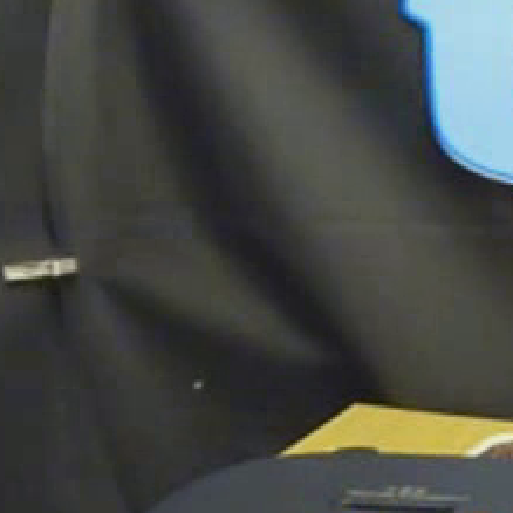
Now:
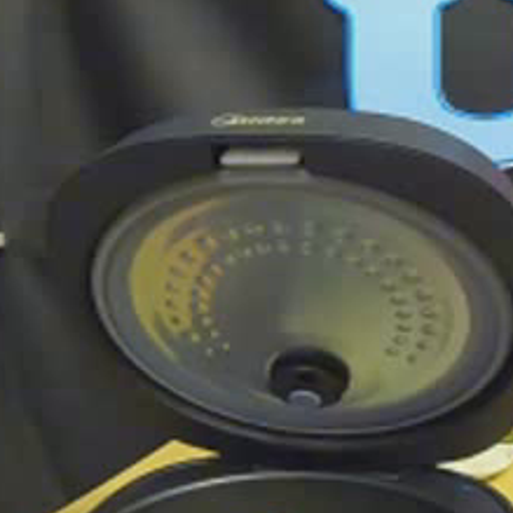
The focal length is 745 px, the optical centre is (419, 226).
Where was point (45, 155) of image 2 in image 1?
[117, 177]
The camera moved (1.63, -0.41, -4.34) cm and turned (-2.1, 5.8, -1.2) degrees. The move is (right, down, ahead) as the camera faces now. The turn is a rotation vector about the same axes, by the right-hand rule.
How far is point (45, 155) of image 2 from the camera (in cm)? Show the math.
In image 1: (117, 177)
Lens distortion: too large to triangulate
Depth by eye ≈ 94.2 cm
